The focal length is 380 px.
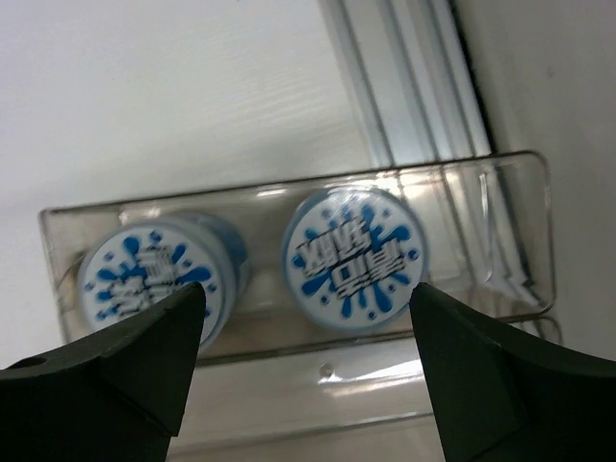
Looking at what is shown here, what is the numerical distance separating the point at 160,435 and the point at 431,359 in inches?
3.31

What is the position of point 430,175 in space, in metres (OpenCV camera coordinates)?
(0.072, -0.038, 0.237)

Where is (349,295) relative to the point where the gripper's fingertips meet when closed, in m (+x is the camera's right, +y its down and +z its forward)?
(0.018, 0.004, 0.012)

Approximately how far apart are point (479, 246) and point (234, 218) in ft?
0.515

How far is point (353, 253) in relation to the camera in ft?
0.524

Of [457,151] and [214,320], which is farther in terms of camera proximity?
[457,151]

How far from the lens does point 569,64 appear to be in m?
0.189

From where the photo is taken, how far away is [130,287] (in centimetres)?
15.7

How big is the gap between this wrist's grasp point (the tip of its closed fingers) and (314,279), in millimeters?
12

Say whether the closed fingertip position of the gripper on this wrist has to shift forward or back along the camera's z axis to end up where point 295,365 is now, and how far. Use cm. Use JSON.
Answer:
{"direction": "forward", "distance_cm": 8.8}

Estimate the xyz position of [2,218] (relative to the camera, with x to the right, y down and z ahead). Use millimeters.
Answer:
(-184, -10, 220)

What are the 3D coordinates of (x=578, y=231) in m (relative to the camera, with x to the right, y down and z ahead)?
(0.157, -0.002, 0.223)

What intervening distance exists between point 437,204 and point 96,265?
7.46 inches

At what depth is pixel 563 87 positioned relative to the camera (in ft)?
0.647

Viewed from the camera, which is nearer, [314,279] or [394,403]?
[314,279]

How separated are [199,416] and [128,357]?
0.176 m

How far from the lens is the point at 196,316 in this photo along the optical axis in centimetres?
13.5

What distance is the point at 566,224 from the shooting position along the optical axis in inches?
9.05

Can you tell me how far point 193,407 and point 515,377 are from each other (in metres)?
0.214

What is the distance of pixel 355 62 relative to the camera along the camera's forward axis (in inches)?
9.09

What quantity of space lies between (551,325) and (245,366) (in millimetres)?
207

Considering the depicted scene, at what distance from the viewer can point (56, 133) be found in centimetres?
21.8

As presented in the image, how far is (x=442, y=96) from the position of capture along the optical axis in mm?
237

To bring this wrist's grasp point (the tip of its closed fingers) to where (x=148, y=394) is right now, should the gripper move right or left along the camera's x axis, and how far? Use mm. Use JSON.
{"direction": "left", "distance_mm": 40}

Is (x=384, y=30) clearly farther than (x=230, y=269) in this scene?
Yes
